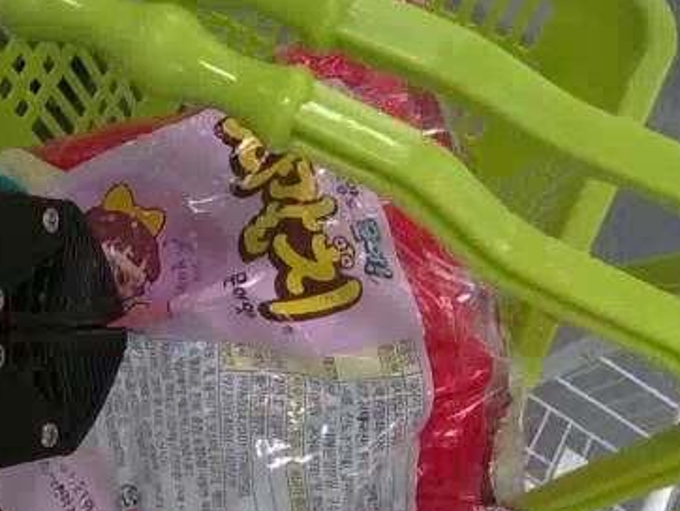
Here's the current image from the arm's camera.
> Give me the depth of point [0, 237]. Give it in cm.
I'd say 13.4 centimeters.
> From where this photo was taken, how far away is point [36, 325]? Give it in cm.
Depth: 14.4 centimeters.
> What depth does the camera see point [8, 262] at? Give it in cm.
Looks like 13.6 centimeters.
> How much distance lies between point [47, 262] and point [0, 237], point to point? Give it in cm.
It's about 1.5 centimeters.
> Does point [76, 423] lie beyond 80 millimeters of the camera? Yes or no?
Yes
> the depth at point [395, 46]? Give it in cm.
Point [395, 46] sits about 10.6 centimeters away.
